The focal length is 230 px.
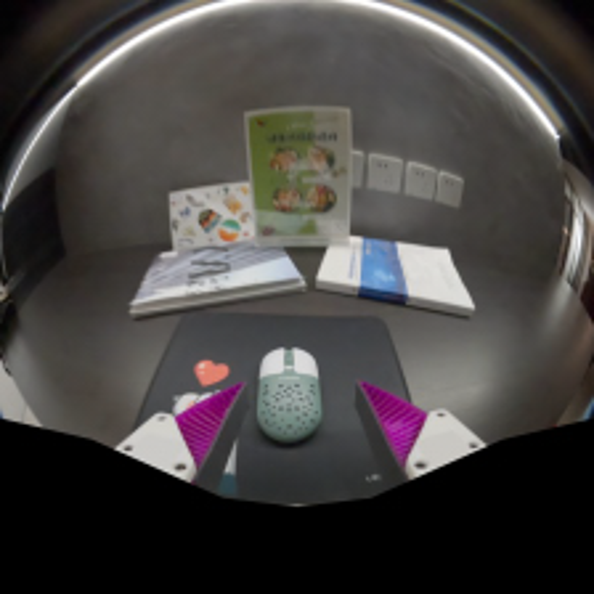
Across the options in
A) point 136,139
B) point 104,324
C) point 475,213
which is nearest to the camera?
point 104,324

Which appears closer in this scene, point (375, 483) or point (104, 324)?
point (375, 483)

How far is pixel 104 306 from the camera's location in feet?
1.09

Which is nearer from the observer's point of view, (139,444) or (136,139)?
(139,444)

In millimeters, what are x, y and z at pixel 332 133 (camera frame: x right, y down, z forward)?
(69, -318, 369)

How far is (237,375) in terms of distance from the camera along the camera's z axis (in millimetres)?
244

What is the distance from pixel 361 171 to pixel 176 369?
0.54 m

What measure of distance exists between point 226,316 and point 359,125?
19.58 inches

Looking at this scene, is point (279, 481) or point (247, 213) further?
point (247, 213)

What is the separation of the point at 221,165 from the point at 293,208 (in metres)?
0.21

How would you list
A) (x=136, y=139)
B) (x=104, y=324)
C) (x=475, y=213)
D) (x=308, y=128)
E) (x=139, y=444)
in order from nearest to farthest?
(x=139, y=444), (x=104, y=324), (x=308, y=128), (x=136, y=139), (x=475, y=213)

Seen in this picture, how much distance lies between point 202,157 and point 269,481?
2.029ft

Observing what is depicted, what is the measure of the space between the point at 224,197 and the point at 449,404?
1.899 ft

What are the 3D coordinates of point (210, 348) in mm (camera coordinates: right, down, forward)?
(-109, 66, 274)

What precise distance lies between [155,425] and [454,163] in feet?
2.42

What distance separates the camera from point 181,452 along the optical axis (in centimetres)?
6.8

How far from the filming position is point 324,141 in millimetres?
380

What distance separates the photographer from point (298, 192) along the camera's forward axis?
445 mm

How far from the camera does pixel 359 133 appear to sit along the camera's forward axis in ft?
1.40

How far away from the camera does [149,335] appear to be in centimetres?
28.8

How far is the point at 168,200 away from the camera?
1.674ft

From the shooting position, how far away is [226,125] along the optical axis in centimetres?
41.4

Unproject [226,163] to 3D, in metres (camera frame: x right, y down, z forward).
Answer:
(-0.168, -0.317, 0.468)
